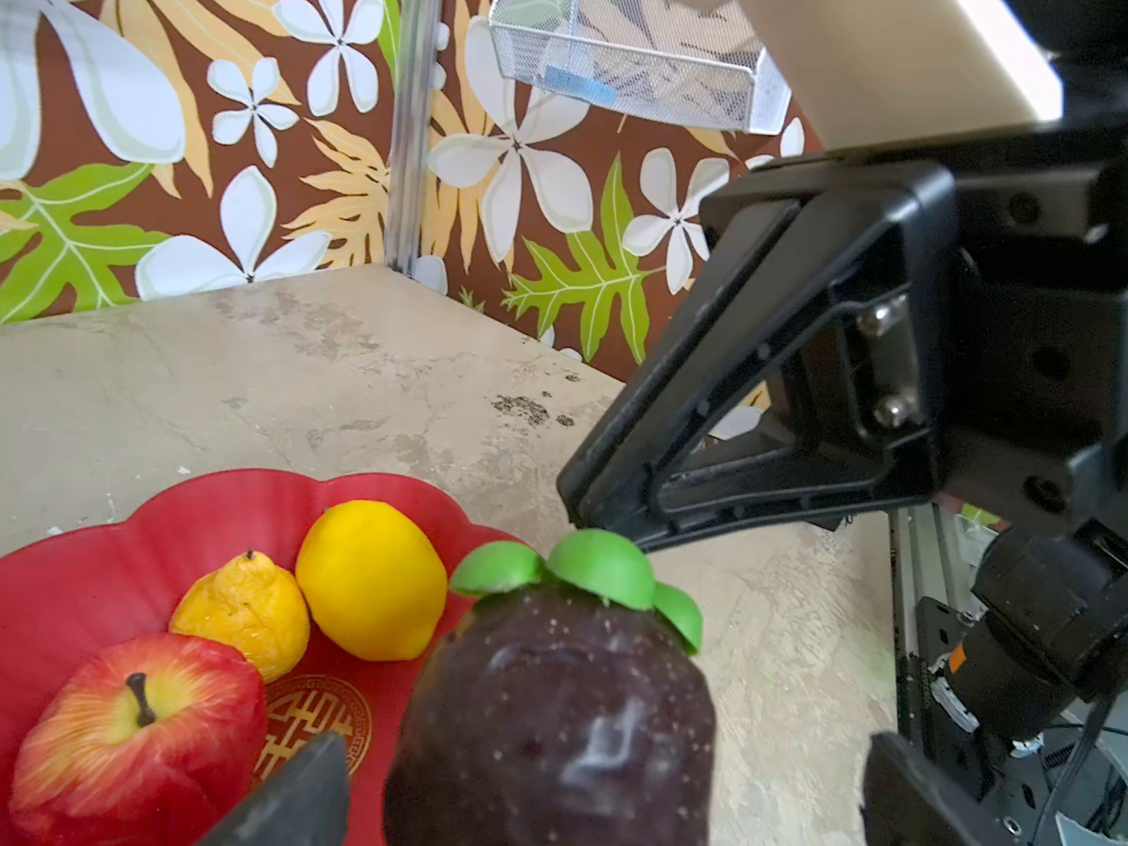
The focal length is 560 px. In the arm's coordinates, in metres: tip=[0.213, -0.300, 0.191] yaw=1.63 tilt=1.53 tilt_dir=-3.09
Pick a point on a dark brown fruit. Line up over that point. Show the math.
Dark brown fruit: at (545, 811)
Going straight down, the gripper lands at: (600, 774)
Error right in the picture ≈ -0.011 m
Error up in the picture ≈ -0.012 m
Picture right, in the arm's axes = (cos(yaw), sin(yaw)) = (cos(1.63), sin(1.63)) = (-0.059, 0.998)
Picture up, in the arm's axes = (-sin(yaw), cos(yaw)) = (-0.998, -0.059)
Move = error right × picture right + error up × picture up = -0.011 × (-0.059, 0.998) + (-0.012) × (-0.998, -0.059) = (0.013, -0.010) m
New position = tip + move = (0.213, -0.300) + (0.013, -0.010) = (0.226, -0.310) m
Length of the move = √(0.013² + (-0.010)²) = 0.016 m
Lined up before moving (within 0.02 m)? 0.016 < 0.02, so yes
